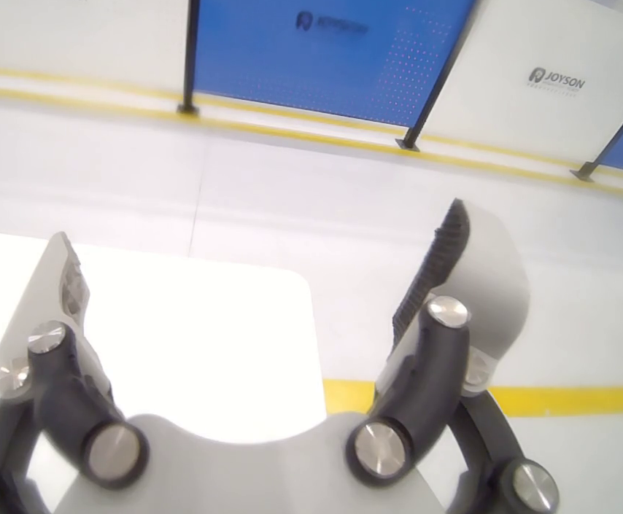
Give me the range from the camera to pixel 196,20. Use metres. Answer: Roughly 1.65 m.
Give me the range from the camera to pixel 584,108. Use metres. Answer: Roughly 2.41 m.
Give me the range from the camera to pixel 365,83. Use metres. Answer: Roughly 2.06 m.
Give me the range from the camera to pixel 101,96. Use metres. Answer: Roughly 1.77 m.
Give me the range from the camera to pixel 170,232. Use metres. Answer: Roughly 1.30 m.
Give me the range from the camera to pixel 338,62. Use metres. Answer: Roughly 1.94 m.
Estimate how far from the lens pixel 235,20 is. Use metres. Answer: I'd estimate 1.69 m.
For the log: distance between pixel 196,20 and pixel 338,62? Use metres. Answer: I'd say 0.82 m.
